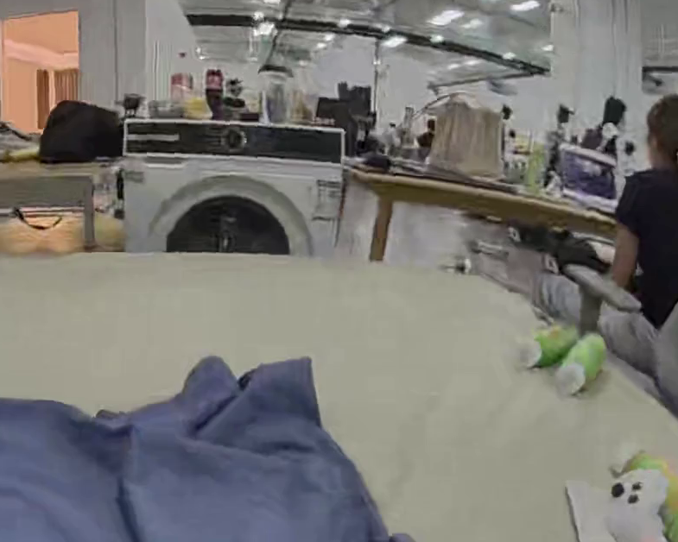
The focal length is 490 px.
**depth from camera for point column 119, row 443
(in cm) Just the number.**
31.3

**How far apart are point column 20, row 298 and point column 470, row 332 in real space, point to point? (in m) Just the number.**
0.698

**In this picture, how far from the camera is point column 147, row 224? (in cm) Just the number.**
126.1

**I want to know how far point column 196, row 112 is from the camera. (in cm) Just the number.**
135.1

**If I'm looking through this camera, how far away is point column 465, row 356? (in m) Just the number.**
0.667

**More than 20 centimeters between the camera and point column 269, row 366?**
yes

